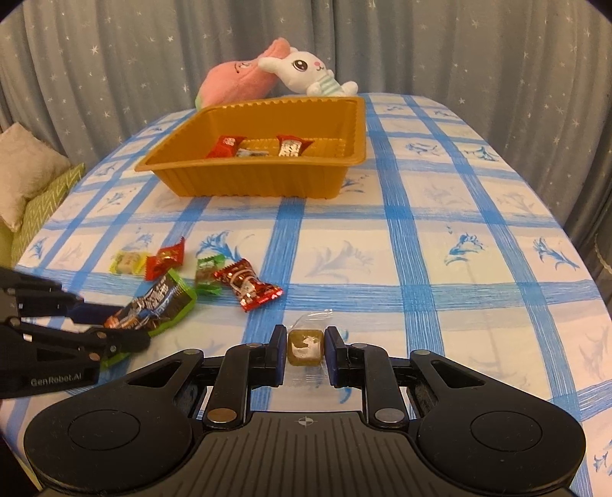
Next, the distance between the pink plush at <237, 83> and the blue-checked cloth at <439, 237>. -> 496 millimetres
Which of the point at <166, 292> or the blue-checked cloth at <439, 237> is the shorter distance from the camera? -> The point at <166, 292>
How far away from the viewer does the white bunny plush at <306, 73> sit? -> 452 millimetres
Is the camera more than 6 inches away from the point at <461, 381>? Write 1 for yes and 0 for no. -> 0
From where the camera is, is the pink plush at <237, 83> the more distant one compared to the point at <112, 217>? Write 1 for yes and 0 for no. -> 1
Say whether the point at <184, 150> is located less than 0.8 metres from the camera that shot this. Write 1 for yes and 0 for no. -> 1
